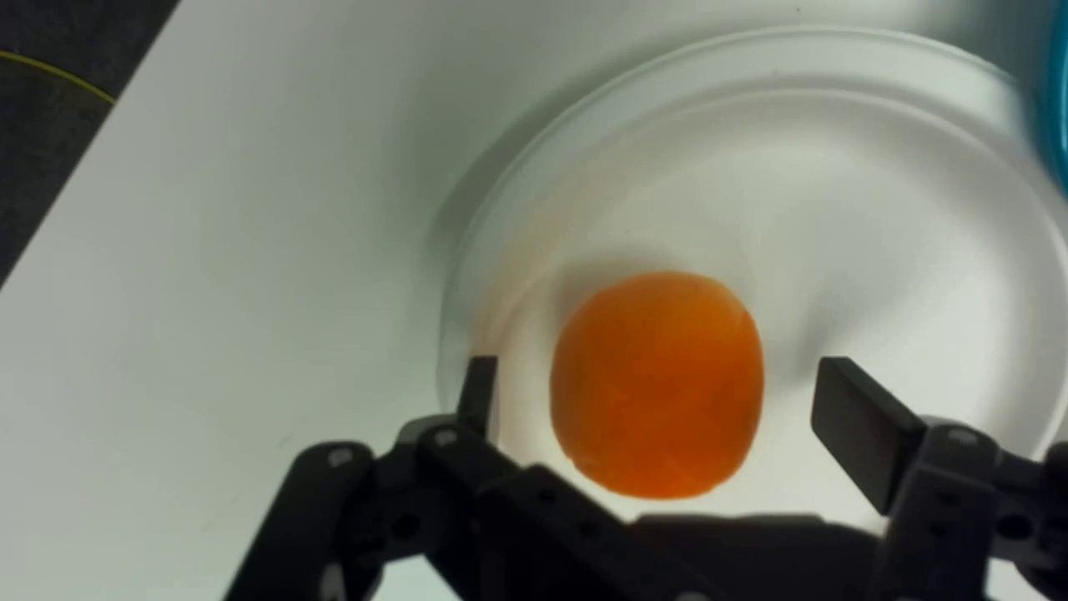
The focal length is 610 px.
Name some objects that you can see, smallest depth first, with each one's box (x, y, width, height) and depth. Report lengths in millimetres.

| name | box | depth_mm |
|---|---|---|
| orange fruit | [550, 272, 213, 227] | 135 |
| white plate | [439, 28, 629, 500] | 154 |

